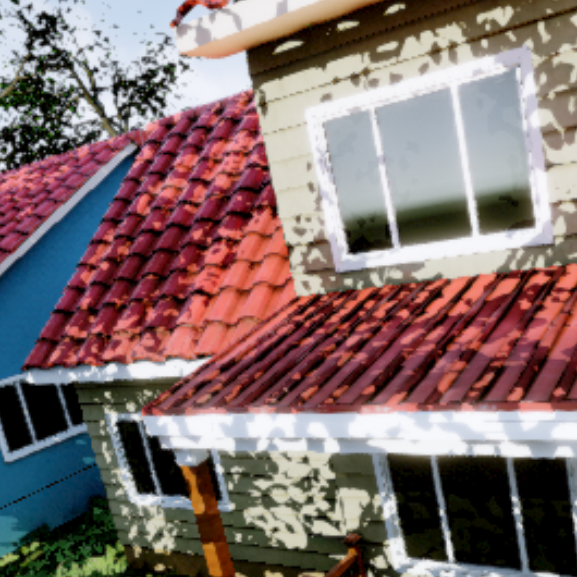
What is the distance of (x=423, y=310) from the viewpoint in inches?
203

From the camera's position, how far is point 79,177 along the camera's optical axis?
1456cm

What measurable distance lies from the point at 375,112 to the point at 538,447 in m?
3.38

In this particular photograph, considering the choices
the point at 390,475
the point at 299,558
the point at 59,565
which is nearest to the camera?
the point at 390,475

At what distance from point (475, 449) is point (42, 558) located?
11.0 m

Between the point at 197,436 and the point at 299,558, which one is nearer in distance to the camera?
the point at 197,436

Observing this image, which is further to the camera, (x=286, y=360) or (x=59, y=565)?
(x=59, y=565)

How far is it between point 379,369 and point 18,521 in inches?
416

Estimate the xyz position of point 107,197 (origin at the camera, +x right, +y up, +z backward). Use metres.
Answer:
(-3.50, 1.73, -15.24)

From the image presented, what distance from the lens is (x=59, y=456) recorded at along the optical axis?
1358cm

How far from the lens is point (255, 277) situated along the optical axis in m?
8.31

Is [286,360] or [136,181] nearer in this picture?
[286,360]

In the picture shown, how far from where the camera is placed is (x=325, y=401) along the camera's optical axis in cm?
415

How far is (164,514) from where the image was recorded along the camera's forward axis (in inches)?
393

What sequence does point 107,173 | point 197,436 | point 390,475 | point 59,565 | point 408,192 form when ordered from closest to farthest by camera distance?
1. point 197,436
2. point 408,192
3. point 390,475
4. point 59,565
5. point 107,173

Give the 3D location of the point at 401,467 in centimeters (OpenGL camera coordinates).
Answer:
(109, -170, -634)

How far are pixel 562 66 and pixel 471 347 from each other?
218cm

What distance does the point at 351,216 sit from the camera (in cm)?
619

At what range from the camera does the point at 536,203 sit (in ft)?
16.8

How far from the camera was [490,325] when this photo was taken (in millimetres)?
4400

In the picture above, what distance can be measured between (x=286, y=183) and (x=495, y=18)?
2.27 meters

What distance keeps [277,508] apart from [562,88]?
5988 mm

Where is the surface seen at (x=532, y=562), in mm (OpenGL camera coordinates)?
(2162, -2437, -5676)
